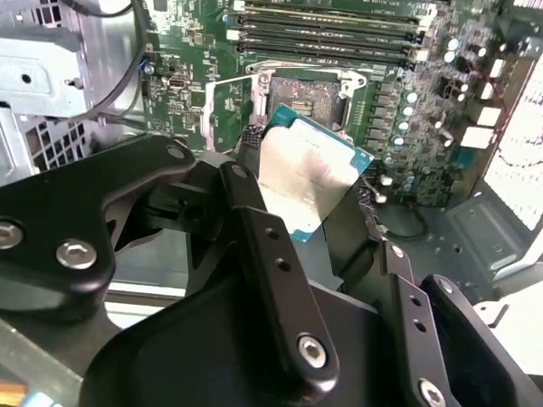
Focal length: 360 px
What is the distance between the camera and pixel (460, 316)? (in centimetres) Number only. 10.0
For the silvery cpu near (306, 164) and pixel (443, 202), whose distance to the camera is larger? pixel (443, 202)
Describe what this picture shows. A black robotic gripper holds a computer processor near an open socket on a motherboard inside a metal computer case.
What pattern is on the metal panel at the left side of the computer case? A grid of square holes
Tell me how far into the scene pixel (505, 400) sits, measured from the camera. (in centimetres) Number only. 7.9
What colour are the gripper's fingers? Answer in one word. Black
